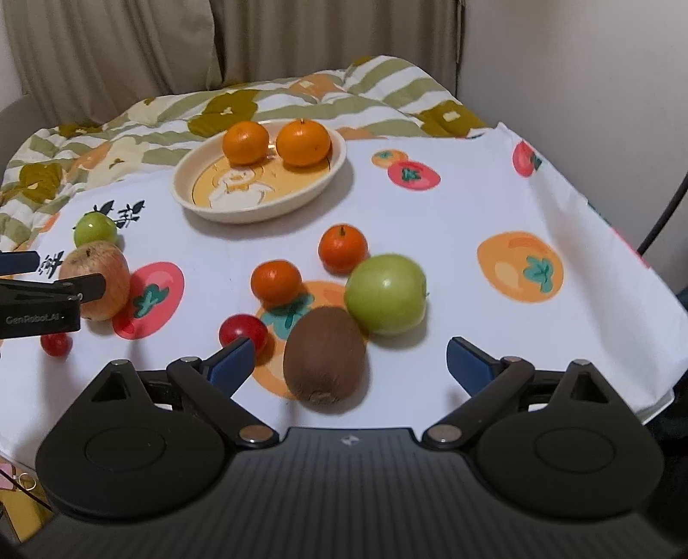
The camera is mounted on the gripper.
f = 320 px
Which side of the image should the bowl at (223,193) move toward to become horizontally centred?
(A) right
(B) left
(A) right
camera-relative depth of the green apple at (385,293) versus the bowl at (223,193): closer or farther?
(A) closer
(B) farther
(A) closer
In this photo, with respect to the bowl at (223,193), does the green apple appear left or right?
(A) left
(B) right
(B) right
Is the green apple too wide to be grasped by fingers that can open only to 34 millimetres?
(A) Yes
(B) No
(A) Yes
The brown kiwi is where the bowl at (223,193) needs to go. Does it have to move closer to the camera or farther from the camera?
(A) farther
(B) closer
(B) closer
